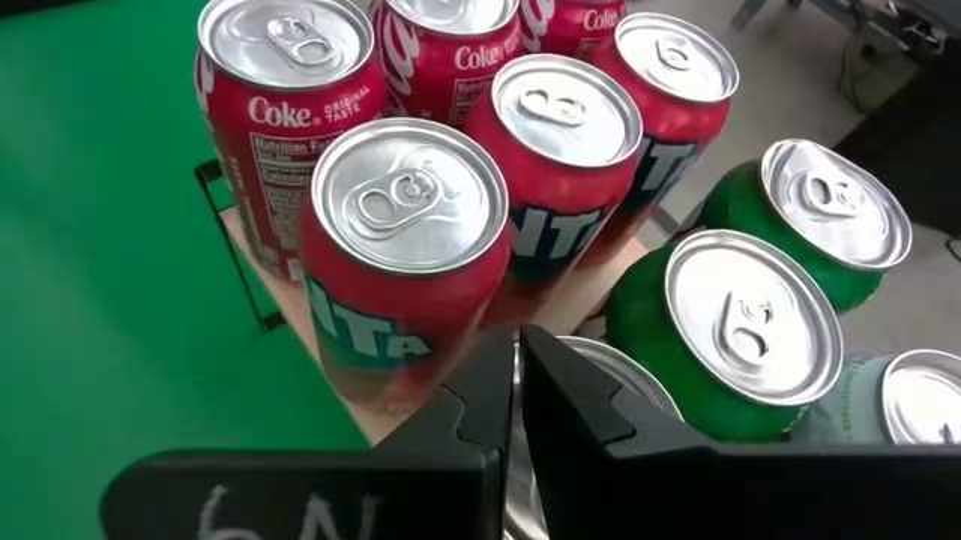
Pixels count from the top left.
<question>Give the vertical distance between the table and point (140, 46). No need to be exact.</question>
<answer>0 cm.</answer>
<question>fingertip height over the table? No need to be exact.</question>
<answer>28 cm.</answer>
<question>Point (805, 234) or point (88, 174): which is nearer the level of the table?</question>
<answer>Point (88, 174).</answer>
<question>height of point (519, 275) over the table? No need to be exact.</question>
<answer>21 cm.</answer>
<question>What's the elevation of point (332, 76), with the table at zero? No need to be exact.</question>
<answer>27 cm.</answer>
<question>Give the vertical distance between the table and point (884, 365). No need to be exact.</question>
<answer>27 cm.</answer>
